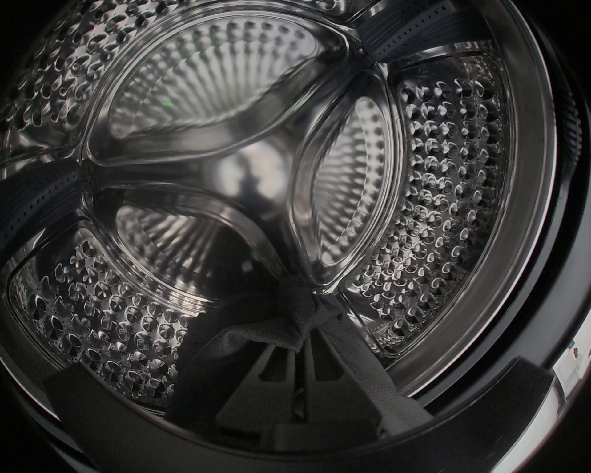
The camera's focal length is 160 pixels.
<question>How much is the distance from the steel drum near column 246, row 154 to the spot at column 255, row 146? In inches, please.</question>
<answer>Just about 0.5 inches.</answer>
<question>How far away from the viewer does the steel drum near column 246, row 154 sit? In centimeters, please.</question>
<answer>It's 15.4 centimeters away.</answer>
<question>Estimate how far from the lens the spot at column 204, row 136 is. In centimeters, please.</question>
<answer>13.7 centimeters or so.</answer>
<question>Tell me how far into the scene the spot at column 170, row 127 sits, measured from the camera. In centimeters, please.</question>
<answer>I'd estimate 12.6 centimeters.</answer>
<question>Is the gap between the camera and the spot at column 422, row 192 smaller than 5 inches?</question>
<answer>No.</answer>
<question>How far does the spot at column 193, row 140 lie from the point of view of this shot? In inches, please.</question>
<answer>Roughly 5.4 inches.</answer>
